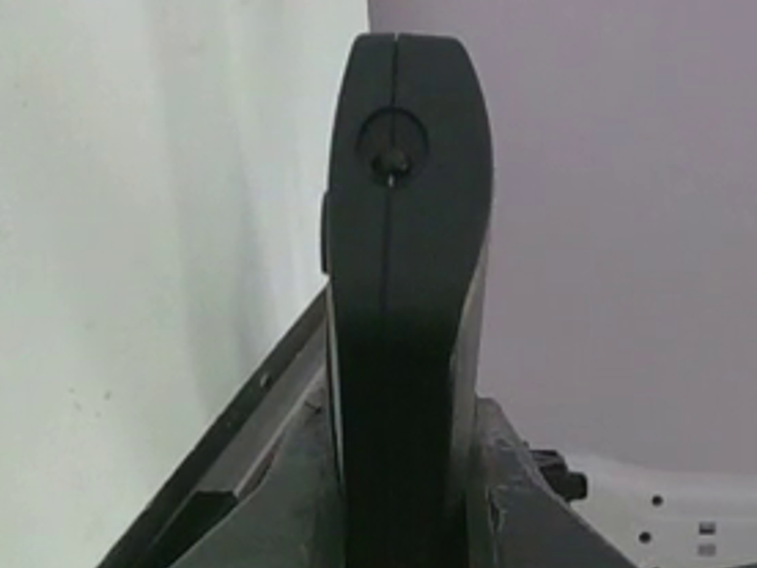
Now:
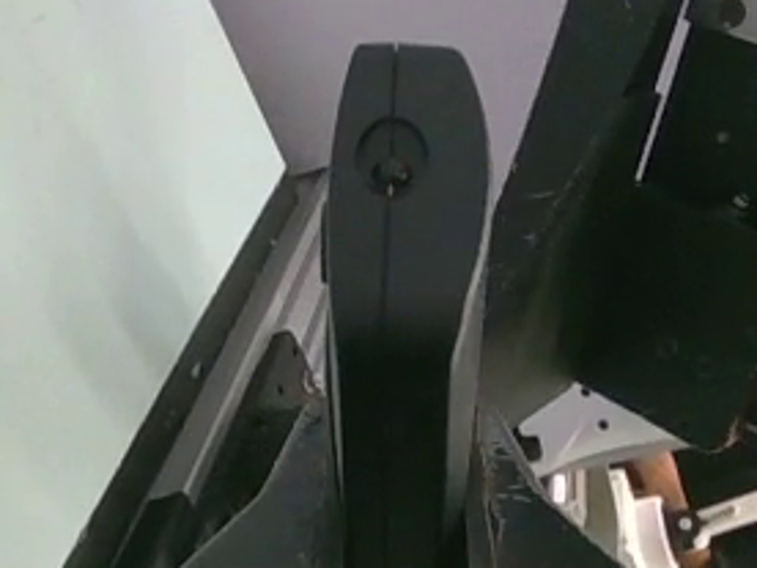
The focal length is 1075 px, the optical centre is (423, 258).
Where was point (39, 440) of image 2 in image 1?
[140, 404]
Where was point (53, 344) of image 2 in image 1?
[174, 315]
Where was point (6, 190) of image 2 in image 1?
[178, 154]
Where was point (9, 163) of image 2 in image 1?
[187, 129]
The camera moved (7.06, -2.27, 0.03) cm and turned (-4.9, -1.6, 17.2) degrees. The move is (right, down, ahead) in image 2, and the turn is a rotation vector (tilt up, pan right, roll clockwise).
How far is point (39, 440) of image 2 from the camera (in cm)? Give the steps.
Match in image 1: (140, 404)
Lens distortion: small
Corrected for the turn = (140, 404) rotated by (4.9, 1.6, -17.2) degrees = (216, 383)
Parallax in x = 216 − 39 = 177 px
Pixels from centre = 216 − 423 = -207 px
Depth = (focal length × move right − pixels from centre × move ahead) ÷ parallax = (1075 × 7.06 − (-207) × 0.03) ÷ 177 = (7589.5 − (-6.21)) ÷ 177 = 7595.71 ÷ 177 = 42.9 cm
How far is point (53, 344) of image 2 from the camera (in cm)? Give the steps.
Match in image 1: (174, 315)
Lens distortion: small
Corrected for the turn = (174, 315) rotated by (4.9, 1.6, -17.2) degrees = (220, 290)
Parallax in x = 220 − 53 = 167 px
Pixels from centre = 220 − 423 = -203 px
Depth = (focal length × move right − pixels from centre × move ahead) ÷ parallax = (1075 × 7.06 − (-203) × 0.03) ÷ 167 = (7589.5 − (-6.09)) ÷ 167 = 7595.59 ÷ 167 = 45.5 cm
